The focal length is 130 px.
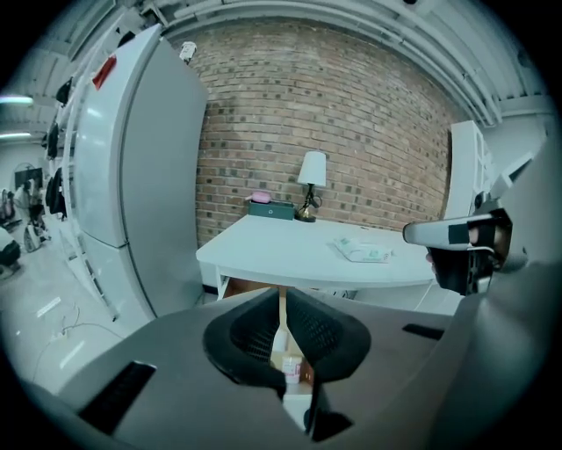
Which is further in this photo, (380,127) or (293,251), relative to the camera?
(380,127)

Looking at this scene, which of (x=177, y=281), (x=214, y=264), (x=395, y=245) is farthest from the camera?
(x=177, y=281)

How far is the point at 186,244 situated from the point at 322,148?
42.46 inches

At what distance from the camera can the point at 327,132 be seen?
0.73 meters

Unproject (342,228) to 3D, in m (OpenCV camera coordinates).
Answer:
(0.353, 0.027, 0.733)

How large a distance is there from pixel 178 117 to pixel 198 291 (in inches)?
46.98

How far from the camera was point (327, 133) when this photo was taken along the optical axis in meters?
0.74

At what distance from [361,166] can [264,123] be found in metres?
0.70

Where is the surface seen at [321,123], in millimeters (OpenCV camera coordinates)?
(262, -655, 720)

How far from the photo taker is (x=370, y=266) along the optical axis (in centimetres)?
32.7

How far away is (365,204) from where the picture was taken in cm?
85.8

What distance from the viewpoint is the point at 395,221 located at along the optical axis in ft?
2.92

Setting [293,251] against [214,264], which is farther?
[293,251]

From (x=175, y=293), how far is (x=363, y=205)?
1.38m

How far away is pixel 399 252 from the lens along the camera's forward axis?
0.47m

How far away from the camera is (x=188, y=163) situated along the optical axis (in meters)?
0.64

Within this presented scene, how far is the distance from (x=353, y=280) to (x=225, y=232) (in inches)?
16.14

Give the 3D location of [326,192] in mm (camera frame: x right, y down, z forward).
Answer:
(296, -214, 840)

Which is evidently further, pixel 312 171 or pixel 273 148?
pixel 273 148

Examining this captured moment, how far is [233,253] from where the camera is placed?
0.32m

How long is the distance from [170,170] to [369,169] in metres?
1.20

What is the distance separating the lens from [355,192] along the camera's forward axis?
83.7 centimetres

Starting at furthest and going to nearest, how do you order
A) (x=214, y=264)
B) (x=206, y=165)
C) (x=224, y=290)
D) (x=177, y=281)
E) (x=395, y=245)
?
(x=206, y=165)
(x=177, y=281)
(x=395, y=245)
(x=224, y=290)
(x=214, y=264)
